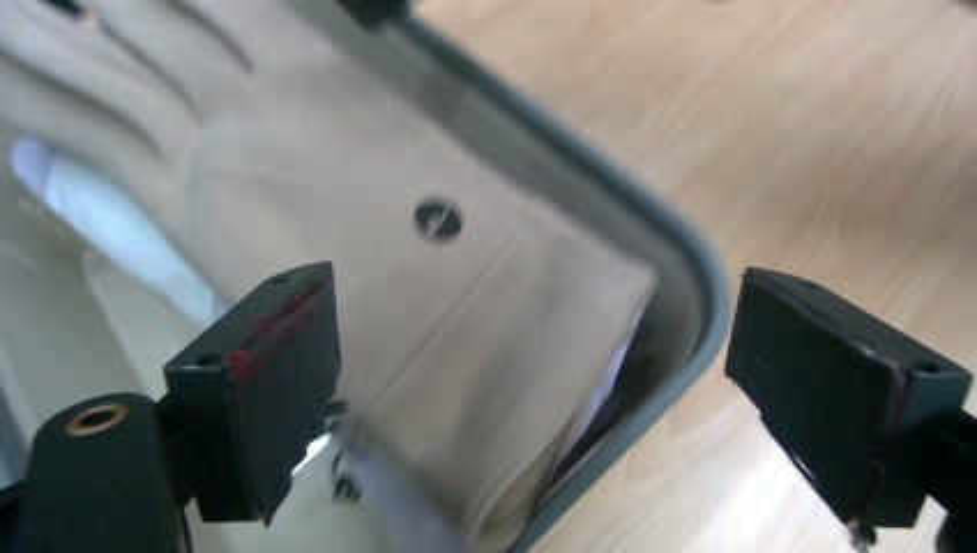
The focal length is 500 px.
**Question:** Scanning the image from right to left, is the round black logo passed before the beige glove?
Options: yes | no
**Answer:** yes

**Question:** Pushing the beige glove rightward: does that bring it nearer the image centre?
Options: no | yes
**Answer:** yes

